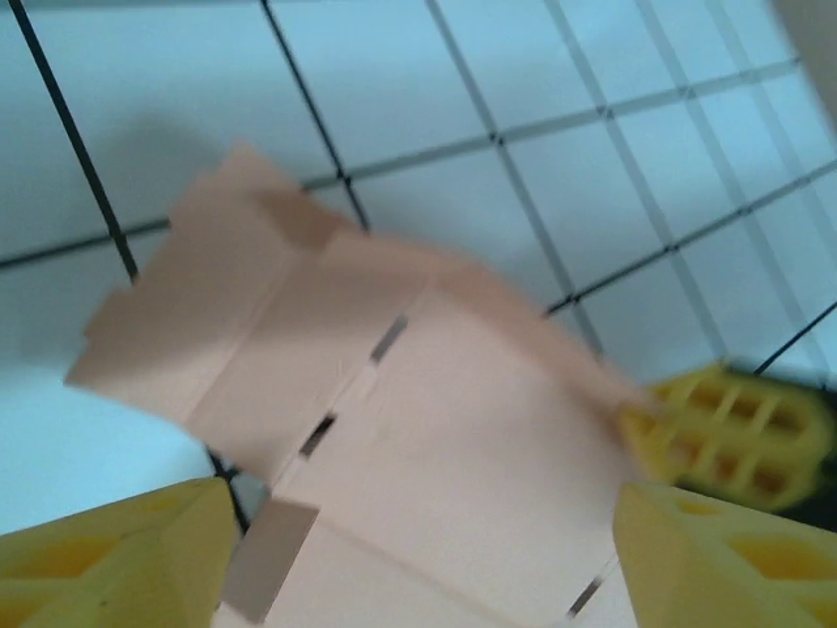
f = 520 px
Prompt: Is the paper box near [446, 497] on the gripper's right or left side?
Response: right

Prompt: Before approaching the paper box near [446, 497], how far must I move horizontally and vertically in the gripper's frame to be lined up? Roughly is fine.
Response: right: 1 cm, down: 10 cm

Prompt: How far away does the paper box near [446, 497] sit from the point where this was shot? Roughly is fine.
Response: roughly 22 cm

